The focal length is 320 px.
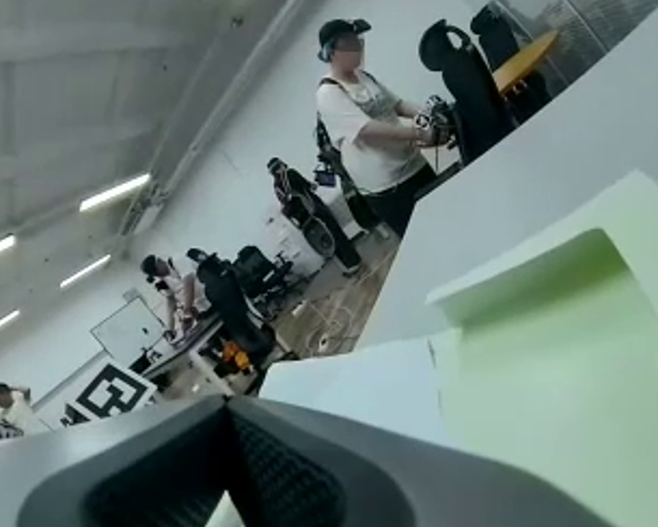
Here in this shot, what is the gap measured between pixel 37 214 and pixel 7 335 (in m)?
2.53

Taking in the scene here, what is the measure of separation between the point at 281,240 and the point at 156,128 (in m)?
2.92

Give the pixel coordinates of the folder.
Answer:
(650,366)

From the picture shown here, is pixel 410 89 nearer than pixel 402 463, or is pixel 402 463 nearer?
pixel 402 463

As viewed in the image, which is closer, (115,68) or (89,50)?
(89,50)

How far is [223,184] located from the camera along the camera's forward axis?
5385 millimetres

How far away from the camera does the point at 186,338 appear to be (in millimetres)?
2448

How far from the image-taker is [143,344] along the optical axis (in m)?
5.29

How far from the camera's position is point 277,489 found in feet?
0.27

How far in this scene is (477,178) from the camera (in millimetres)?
813

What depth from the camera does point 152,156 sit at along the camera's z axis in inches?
199.97

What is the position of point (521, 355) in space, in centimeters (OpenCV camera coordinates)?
(17.5, 8.1, 28.8)

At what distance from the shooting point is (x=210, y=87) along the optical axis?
4.21 m

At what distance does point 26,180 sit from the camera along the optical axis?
3.12 meters

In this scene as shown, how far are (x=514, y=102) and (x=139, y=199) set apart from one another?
5724 millimetres

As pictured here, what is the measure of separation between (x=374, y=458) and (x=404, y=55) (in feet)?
15.03

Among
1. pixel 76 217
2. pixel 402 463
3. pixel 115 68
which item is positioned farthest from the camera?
pixel 76 217

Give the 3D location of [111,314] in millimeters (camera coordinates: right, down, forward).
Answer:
(-4035, 1033, 5211)
